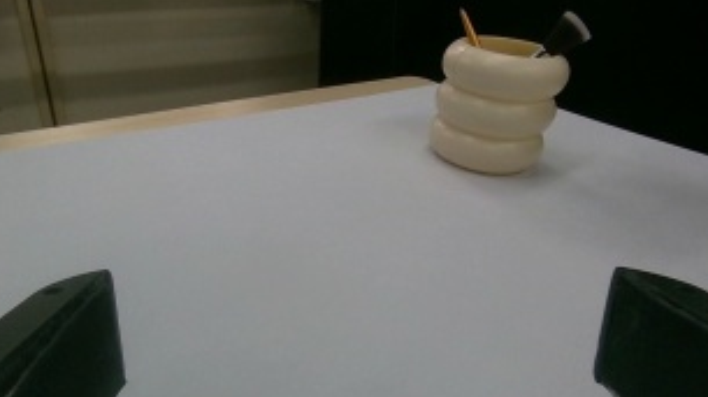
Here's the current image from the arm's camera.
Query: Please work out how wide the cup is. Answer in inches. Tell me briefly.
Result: About 3.9 inches.
